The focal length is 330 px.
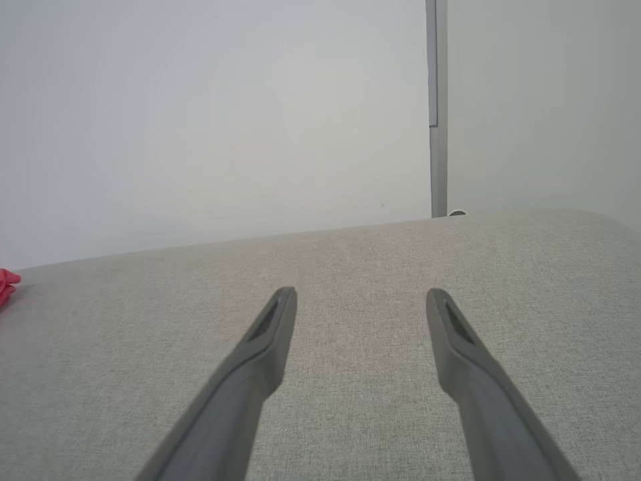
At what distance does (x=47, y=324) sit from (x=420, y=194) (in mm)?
587

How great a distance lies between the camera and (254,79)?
0.57m

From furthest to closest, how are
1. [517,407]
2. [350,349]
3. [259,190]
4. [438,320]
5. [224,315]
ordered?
[259,190]
[224,315]
[350,349]
[438,320]
[517,407]

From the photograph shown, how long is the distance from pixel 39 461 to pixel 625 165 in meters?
0.90

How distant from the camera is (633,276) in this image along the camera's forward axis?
0.902ft

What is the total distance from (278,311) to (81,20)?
2.297 feet

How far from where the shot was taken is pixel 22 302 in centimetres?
45.4

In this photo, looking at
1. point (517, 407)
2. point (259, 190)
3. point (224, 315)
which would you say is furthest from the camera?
point (259, 190)

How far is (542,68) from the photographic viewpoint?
1.669ft

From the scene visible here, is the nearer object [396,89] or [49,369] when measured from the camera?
[49,369]

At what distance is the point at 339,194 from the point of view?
0.65 meters

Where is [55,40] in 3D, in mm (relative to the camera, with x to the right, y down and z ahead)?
(-439, -332, 567)

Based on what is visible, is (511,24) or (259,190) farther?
(259,190)

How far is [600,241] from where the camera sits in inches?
13.13

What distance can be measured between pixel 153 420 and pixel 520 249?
0.37 meters

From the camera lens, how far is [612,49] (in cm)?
47.6

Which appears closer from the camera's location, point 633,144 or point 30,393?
point 30,393

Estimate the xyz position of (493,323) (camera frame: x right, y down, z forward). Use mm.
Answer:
(139, 67, 251)

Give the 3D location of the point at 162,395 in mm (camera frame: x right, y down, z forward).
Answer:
(-118, 117, 259)

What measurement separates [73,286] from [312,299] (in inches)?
13.58

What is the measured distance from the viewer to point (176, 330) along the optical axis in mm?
321

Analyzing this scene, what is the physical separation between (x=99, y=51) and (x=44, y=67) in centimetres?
10.8

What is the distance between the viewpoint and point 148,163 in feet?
2.17
